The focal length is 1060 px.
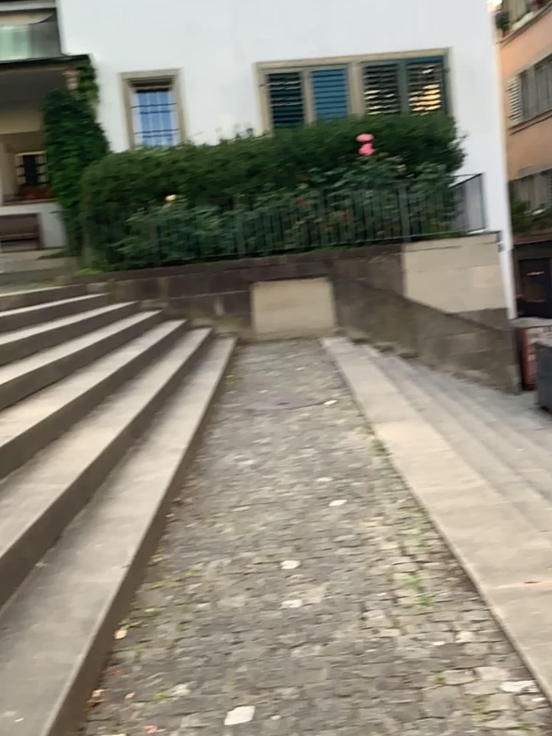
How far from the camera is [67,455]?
4.85m

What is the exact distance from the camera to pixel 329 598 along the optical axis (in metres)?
3.42

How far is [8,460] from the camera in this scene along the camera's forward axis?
14.8 feet

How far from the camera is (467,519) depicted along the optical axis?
4.19 m

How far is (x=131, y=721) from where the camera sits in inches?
103

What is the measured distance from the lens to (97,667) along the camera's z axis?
277cm

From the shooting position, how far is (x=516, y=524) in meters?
4.07

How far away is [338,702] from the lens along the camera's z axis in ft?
8.64

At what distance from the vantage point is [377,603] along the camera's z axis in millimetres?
3330

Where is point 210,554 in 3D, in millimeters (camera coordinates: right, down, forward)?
(-246, 707, 4042)
